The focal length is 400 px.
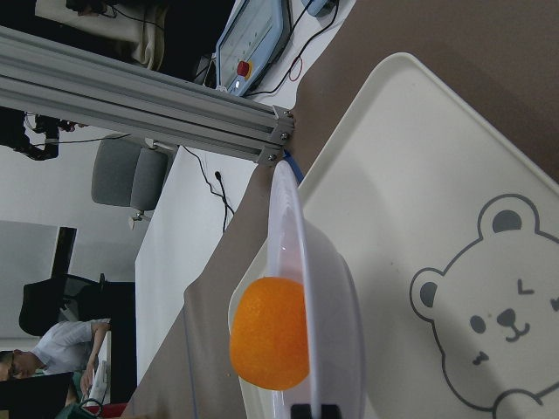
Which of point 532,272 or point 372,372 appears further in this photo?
point 372,372

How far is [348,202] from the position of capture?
360 millimetres

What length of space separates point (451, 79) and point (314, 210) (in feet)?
0.578

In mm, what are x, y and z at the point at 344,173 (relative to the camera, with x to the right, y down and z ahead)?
(60, -32, 372)

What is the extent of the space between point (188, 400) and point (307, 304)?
22.27 inches

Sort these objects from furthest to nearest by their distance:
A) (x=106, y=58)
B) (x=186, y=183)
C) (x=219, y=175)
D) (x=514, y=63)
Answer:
(x=186, y=183), (x=219, y=175), (x=106, y=58), (x=514, y=63)

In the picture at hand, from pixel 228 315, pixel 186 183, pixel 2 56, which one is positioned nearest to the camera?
pixel 2 56

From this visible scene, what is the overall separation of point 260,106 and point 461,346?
0.317 meters

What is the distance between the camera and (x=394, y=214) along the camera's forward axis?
31.1 cm

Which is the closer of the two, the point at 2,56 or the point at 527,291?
the point at 527,291

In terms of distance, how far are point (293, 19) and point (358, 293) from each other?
0.579 m

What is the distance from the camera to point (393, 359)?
290mm

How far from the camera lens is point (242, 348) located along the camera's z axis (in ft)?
0.673

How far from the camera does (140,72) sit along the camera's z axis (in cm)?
38.7

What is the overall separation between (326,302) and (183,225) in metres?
1.037

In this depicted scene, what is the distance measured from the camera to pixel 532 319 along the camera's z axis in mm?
212

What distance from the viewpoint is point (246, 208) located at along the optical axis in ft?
1.791

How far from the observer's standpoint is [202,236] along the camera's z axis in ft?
3.273

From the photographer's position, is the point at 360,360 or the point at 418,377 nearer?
the point at 360,360

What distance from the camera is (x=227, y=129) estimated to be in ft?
1.439

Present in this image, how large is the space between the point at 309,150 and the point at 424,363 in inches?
9.47

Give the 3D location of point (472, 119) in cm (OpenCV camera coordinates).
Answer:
(12.6, -5.8, 26.3)

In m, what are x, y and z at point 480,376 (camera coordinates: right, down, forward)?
(0.116, 0.097, 0.232)
